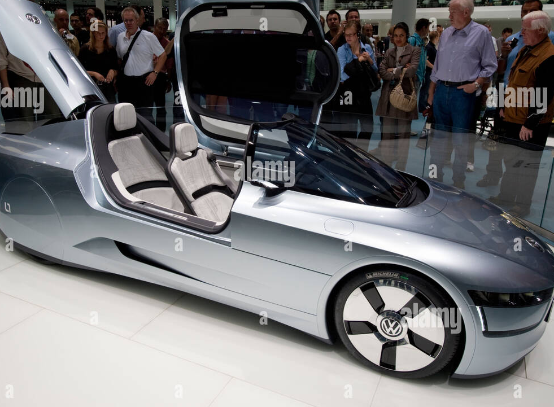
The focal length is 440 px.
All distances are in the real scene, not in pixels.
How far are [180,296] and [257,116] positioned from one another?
1777 mm

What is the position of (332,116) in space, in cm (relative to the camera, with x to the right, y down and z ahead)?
(64, -101, 516)

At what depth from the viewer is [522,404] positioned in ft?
6.45

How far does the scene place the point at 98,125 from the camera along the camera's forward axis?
272 centimetres

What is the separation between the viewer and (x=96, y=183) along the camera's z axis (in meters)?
2.49

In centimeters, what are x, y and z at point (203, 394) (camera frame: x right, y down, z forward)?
(-32, 83, 193)

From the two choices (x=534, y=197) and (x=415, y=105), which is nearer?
(x=534, y=197)

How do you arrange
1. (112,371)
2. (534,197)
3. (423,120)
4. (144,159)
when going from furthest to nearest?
(423,120) > (534,197) > (144,159) > (112,371)

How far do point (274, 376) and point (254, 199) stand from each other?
83 centimetres

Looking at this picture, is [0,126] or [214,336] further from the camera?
[0,126]

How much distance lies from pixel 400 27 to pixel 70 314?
473cm

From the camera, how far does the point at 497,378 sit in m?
2.11

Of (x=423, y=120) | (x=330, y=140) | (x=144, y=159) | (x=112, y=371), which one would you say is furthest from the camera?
(x=423, y=120)

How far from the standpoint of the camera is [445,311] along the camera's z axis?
1.86 meters

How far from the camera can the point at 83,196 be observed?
2.48 meters

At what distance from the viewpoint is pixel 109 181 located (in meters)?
2.51

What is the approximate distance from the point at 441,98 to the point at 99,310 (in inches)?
142

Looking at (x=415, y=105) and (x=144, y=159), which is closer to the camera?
(x=144, y=159)

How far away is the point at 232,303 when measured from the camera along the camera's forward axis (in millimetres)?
2299

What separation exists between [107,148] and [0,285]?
1.07 meters

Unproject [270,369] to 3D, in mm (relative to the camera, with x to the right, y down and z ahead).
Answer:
(-30, 782, 2105)

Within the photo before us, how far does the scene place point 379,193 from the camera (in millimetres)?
2189

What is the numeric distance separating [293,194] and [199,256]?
0.59 metres
